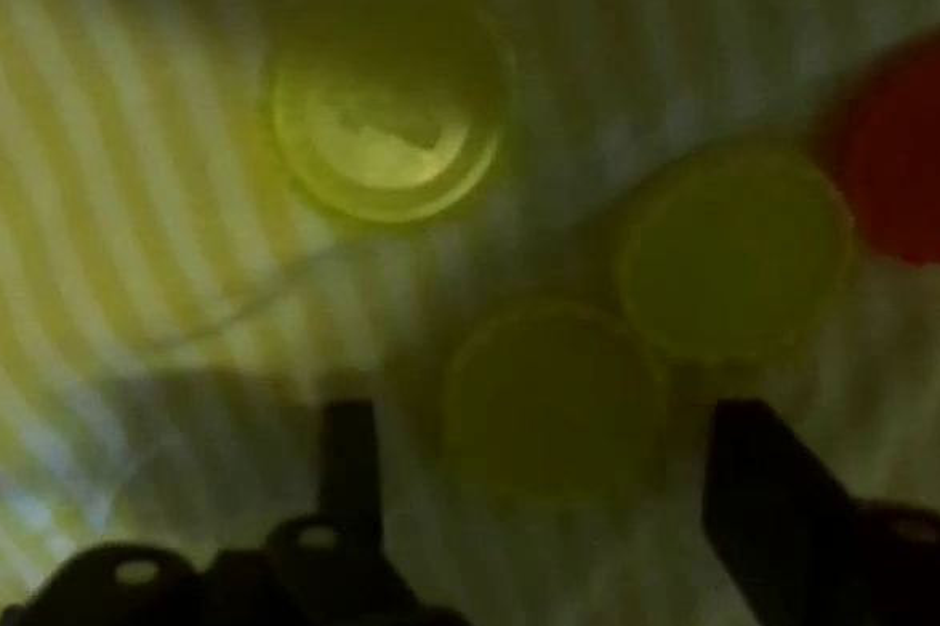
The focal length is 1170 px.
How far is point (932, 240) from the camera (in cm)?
15.1
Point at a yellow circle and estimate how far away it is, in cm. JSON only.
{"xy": [735, 250], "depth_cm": 15.2}
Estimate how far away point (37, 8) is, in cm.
14.1
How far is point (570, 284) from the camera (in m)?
0.157
